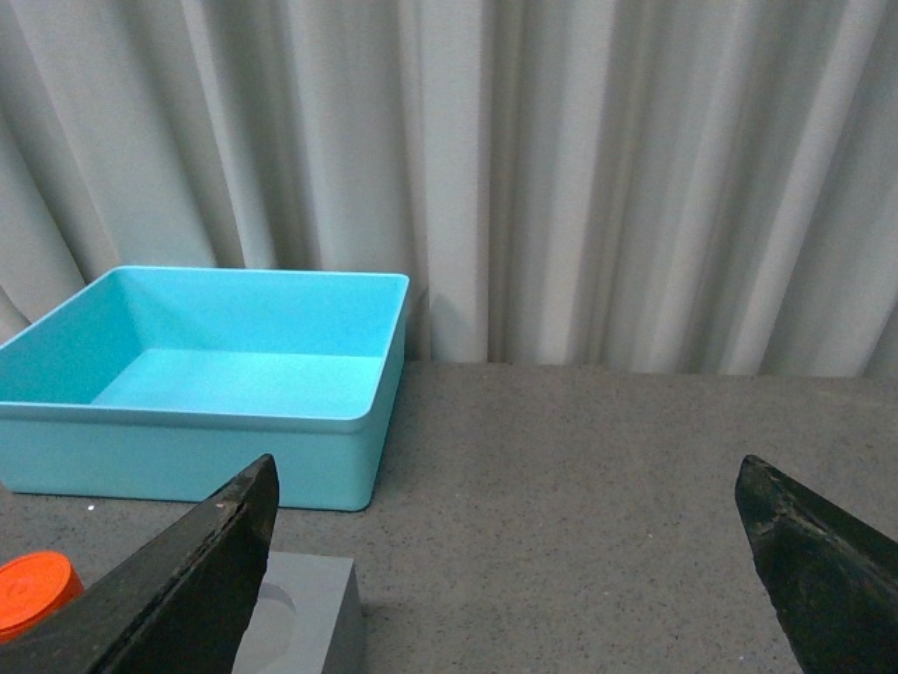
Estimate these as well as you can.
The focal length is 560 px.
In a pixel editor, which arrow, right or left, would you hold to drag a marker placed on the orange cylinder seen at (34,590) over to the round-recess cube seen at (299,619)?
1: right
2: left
1
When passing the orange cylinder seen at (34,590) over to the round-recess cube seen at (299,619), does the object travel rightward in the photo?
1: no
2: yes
2
